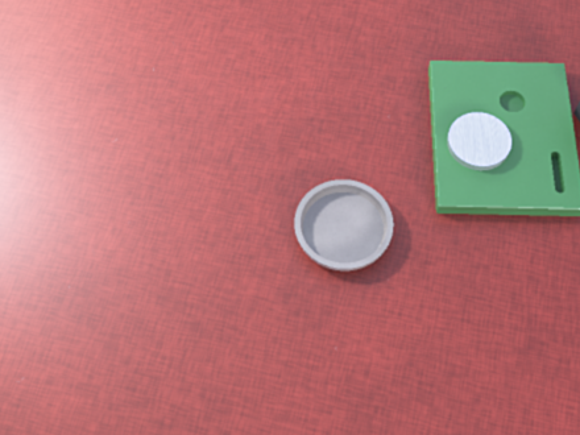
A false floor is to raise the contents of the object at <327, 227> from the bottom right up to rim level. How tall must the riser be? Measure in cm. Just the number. 0.8
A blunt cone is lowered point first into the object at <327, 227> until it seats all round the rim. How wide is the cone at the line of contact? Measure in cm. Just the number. 5.9
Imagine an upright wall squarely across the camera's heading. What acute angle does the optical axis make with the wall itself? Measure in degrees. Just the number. 26
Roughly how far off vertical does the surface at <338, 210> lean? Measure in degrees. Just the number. 90
